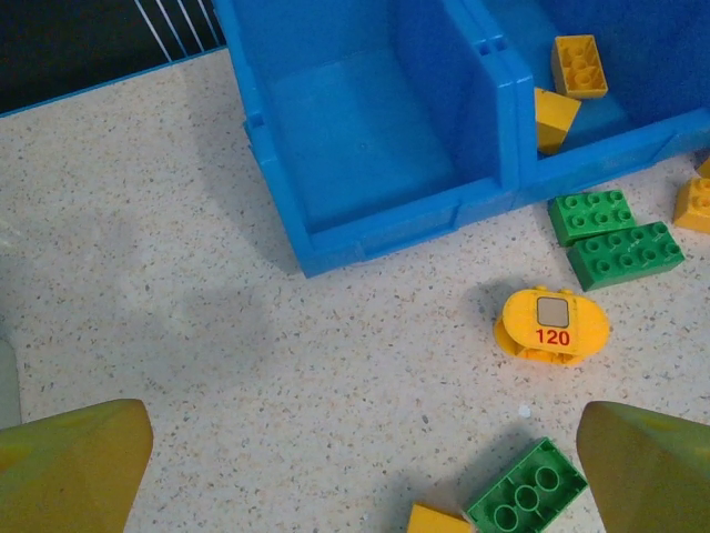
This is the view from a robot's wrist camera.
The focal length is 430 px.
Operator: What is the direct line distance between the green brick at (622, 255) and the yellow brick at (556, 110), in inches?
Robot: 4.8 inches
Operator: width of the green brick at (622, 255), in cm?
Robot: 3.4 centimetres
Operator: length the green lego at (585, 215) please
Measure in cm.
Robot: 5.1 centimetres
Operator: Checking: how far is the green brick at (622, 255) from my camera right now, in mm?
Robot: 287 millimetres
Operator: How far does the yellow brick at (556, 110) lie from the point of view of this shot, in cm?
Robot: 32.7 centimetres
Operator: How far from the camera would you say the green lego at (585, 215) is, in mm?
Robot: 307 millimetres
